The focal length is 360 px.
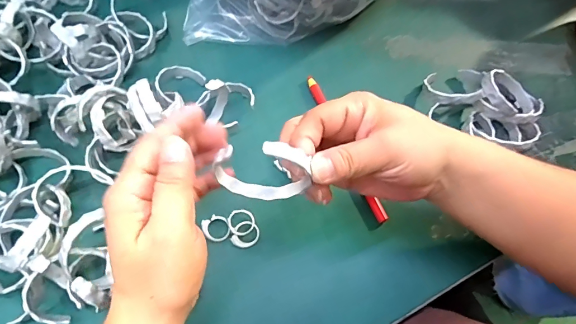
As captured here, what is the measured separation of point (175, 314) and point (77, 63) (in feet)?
0.906

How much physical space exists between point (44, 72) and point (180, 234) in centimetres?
29.5

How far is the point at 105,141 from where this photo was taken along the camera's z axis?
0.937 ft

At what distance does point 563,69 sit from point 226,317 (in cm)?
44.1

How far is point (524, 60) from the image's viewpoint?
16.94 inches

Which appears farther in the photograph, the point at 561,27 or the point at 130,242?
the point at 561,27

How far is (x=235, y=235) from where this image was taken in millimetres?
300

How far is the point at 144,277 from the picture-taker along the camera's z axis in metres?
0.177

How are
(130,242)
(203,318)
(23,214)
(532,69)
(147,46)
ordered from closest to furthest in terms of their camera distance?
(130,242), (203,318), (23,214), (147,46), (532,69)

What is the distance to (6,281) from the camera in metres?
0.274

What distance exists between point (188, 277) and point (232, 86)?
0.728ft

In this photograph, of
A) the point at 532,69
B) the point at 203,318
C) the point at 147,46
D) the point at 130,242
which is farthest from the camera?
the point at 532,69

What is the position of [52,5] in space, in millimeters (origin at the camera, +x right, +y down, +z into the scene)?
(-258, -171, 386)

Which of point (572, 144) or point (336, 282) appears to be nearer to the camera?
point (336, 282)

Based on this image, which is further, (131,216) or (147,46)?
(147,46)

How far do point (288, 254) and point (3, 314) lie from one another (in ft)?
0.739

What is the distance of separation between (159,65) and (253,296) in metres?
0.259

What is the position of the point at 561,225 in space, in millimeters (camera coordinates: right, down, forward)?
(175, 41, 245)

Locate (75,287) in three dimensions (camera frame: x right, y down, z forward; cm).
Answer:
(-14.1, 8.4, 23.0)

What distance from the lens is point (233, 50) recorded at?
40.1 centimetres

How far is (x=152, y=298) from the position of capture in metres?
0.179

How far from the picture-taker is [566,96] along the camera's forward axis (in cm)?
40.7

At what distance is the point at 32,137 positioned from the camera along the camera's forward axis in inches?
12.60
